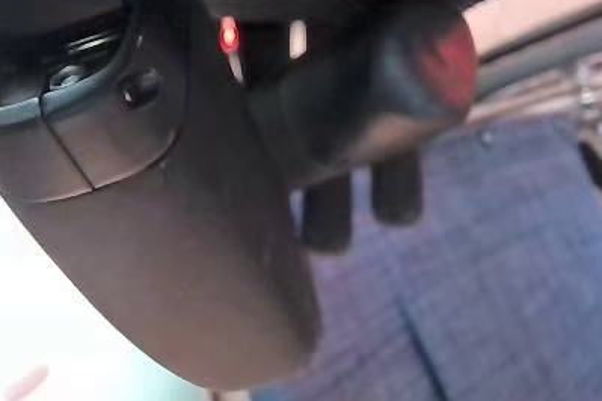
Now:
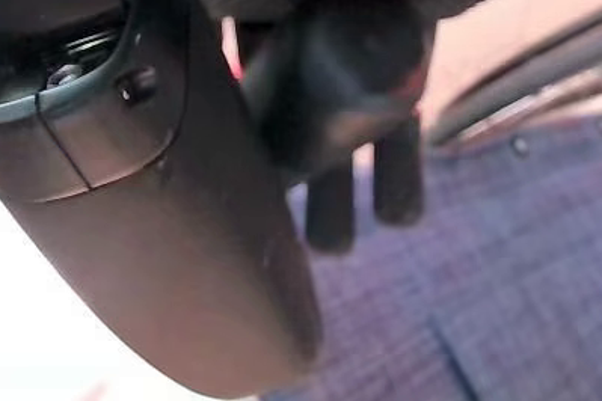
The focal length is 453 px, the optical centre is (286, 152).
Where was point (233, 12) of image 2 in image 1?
on the gripper
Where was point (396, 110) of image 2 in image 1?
moved
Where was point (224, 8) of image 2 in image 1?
on the gripper
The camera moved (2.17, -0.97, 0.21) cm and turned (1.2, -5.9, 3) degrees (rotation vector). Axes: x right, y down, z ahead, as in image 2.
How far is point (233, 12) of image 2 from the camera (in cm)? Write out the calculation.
Match in image 1: it moves with the camera, so can't triangulate
Depth by eye: about 8.6 cm
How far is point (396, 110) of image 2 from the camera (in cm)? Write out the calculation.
Match in image 1: it moved, so can't triangulate
Depth by eye: about 7.9 cm
